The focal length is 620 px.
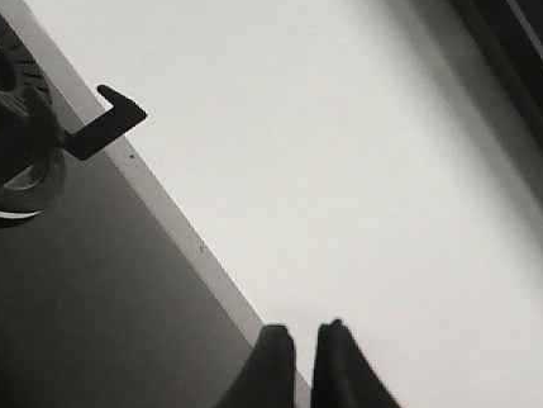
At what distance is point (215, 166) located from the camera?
1.899 ft

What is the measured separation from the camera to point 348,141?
570 mm

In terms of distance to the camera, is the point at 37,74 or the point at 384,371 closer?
the point at 37,74

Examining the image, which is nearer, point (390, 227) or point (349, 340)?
point (349, 340)

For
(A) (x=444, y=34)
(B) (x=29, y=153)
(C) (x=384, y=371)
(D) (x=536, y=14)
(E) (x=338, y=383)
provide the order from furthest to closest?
(C) (x=384, y=371) > (A) (x=444, y=34) > (D) (x=536, y=14) > (B) (x=29, y=153) > (E) (x=338, y=383)

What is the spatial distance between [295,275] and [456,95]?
22.4 cm

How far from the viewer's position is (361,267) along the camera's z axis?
589 millimetres

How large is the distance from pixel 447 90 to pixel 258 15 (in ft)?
0.600

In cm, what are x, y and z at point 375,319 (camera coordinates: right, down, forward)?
(10.0, 11.1, 59.7)

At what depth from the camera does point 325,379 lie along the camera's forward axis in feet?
0.305

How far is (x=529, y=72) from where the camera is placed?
0.495 meters

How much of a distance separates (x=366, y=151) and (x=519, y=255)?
0.580ft

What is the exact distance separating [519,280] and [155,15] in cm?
41.6

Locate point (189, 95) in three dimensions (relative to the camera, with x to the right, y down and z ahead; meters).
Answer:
(-0.074, -0.098, 0.569)

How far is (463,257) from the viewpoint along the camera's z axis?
584 mm

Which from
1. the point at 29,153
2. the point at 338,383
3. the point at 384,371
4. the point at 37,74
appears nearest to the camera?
the point at 338,383

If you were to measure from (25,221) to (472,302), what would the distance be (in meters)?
0.427

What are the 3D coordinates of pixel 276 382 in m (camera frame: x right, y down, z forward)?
(0.001, 0.025, 0.089)

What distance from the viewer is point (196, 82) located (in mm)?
567

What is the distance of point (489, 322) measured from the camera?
1.947ft

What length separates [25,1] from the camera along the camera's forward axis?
1.803 ft

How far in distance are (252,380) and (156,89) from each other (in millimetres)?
506

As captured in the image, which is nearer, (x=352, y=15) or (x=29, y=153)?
(x=29, y=153)
